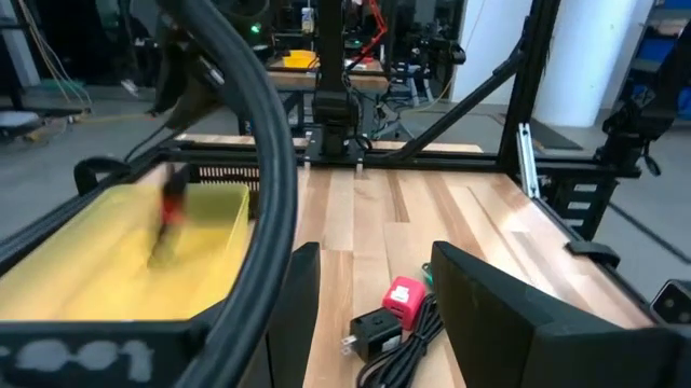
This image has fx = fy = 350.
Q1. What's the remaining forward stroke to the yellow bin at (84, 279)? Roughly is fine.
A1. Roughly 24 cm

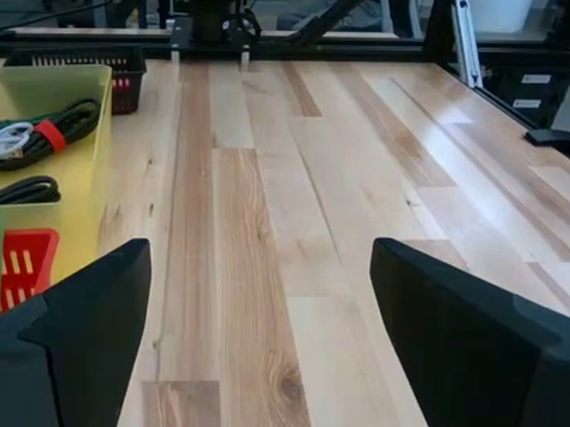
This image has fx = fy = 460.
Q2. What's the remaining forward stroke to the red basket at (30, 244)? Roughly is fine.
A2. Roughly 12 cm

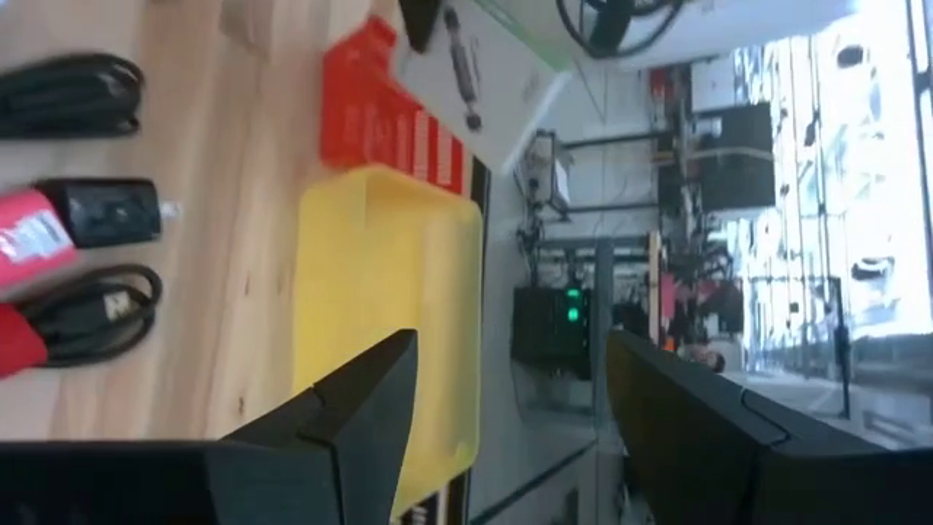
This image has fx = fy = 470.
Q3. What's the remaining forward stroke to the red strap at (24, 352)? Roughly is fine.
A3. Roughly 7 cm

